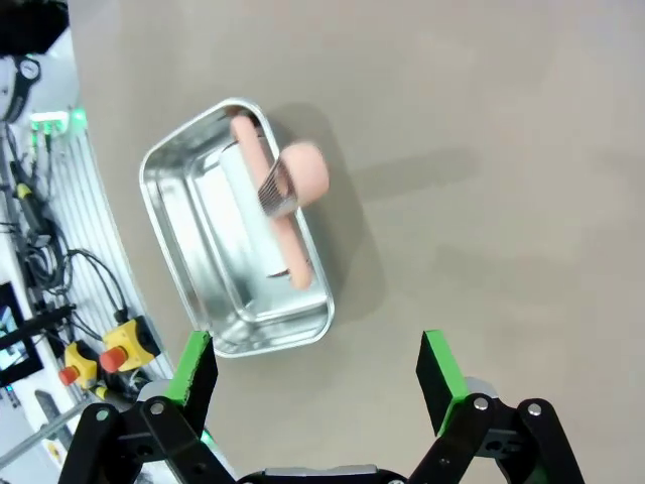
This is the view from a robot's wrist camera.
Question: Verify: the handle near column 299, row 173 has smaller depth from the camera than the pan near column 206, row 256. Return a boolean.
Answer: true

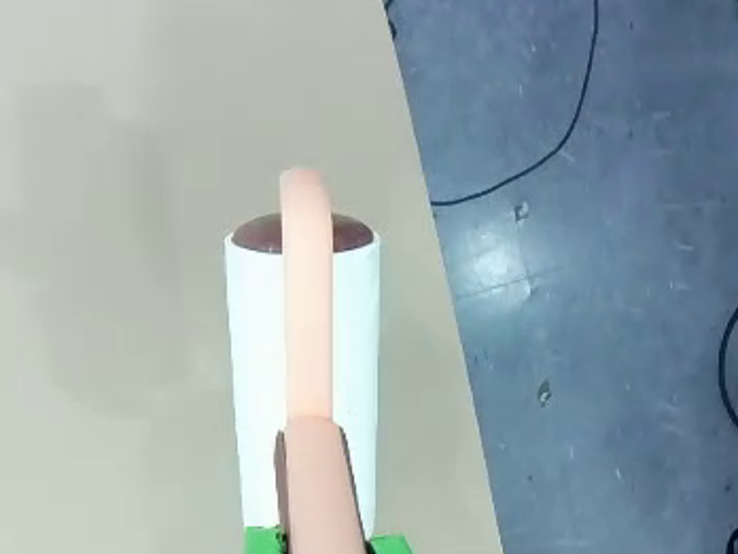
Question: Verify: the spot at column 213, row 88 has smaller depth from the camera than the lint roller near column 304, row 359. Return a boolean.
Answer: false

